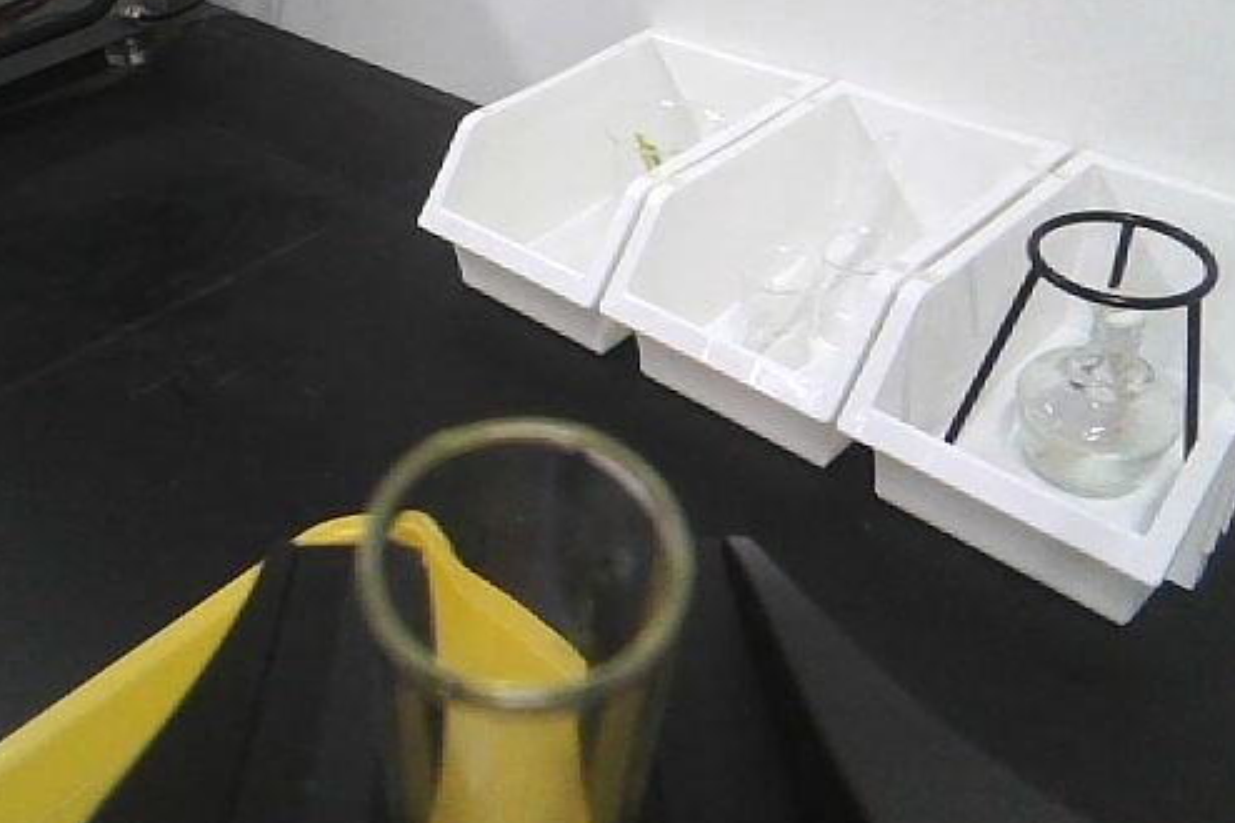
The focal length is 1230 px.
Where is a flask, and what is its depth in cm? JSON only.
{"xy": [1096, 408], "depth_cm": 62.0}
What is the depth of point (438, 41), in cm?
108.6
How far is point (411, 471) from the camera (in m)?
0.092
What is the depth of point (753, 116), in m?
0.773
